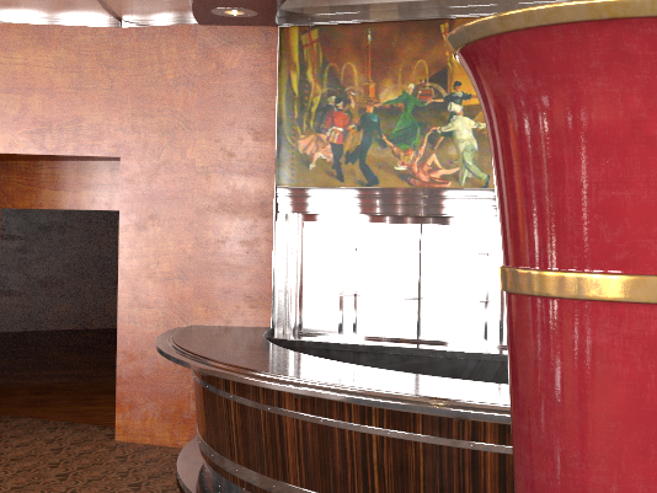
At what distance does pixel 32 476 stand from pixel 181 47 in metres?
3.67

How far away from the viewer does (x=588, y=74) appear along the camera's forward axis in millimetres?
803

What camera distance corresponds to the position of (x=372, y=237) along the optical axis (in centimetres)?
903

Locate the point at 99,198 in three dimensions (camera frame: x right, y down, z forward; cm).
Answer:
(-210, -44, 1012)

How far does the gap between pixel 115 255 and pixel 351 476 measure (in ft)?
50.0

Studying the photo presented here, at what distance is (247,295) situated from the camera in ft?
30.0

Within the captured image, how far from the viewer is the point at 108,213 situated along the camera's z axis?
67.2 feet

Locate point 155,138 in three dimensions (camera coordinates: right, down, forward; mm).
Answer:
(-1459, -914, 9327)

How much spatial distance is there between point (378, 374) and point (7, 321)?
1450cm

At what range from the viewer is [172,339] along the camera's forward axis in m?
7.99

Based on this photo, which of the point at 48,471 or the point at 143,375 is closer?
the point at 48,471

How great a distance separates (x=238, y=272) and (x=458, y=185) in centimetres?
200

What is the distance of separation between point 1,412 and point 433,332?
4.83m

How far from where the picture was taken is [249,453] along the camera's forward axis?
6.72 m

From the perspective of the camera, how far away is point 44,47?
943 cm

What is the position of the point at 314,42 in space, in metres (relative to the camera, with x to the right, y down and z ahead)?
(-0.11, -1.68, 9.02)

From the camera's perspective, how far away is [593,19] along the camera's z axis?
778 millimetres

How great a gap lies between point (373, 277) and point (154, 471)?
235 cm

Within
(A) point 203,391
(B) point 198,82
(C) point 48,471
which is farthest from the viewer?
(B) point 198,82

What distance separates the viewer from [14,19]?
9414 millimetres

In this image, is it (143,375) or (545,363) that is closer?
(545,363)

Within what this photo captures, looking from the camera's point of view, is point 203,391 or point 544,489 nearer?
point 544,489

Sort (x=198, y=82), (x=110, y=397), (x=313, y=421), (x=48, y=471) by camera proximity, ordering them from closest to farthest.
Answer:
(x=313, y=421) → (x=48, y=471) → (x=198, y=82) → (x=110, y=397)
